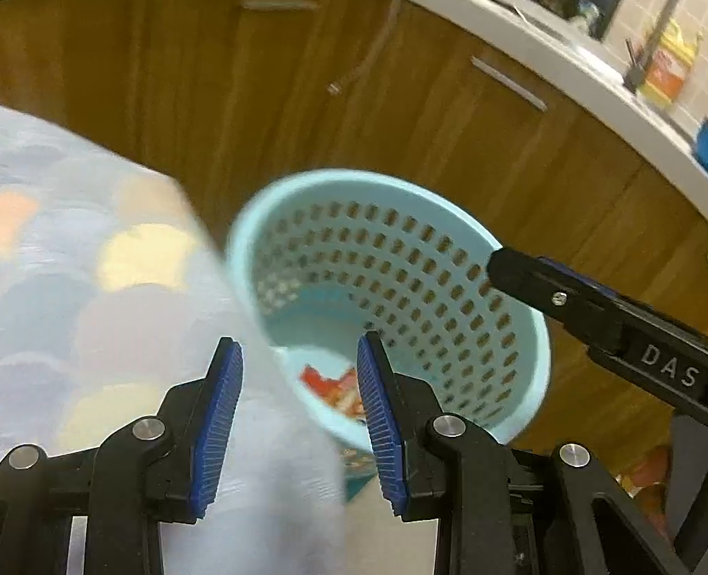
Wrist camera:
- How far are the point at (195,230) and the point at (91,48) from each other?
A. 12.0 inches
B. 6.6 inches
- A. 12.0 inches
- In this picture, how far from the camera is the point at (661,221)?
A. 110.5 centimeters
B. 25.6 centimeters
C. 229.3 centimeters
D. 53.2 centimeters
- D. 53.2 centimeters
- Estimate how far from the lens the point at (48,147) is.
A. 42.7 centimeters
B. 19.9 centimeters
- B. 19.9 centimeters
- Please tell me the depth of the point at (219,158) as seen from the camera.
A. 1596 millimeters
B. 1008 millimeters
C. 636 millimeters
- C. 636 millimeters
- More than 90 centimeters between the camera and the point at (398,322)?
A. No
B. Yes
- A. No
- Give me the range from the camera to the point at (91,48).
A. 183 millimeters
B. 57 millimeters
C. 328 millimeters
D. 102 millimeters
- C. 328 millimeters
